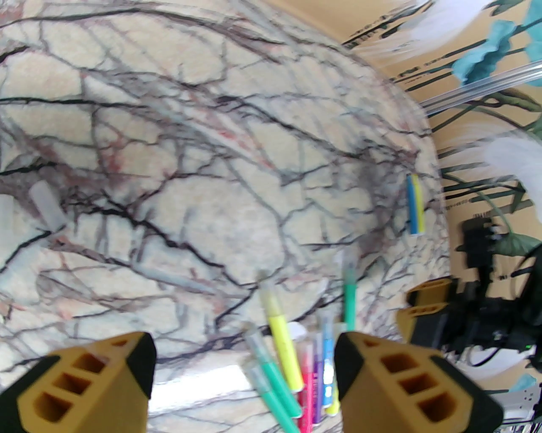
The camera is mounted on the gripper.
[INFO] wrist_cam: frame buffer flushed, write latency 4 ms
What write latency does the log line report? 4 ms
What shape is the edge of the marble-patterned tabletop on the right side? The edge of the tabletop is curved.
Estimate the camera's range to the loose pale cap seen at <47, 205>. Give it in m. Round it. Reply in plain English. Roughly 0.16 m from the viewpoint.
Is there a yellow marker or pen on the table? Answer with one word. Yes
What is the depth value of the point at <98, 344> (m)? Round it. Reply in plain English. Roughly 0.07 m from the viewpoint.
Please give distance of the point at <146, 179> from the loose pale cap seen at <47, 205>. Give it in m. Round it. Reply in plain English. Around 0.08 m.
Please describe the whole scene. A marble-patterned table with dark veins fills most of the view, with a group of brightly coloured pens or markers near the bottom. Gripper fingers with tan, slotted pads show at the bottom edge, and another dark and tan gripper is on the right. Beyond the table there are green leaves, white fluffy shapes and blue pieces against a tan background.
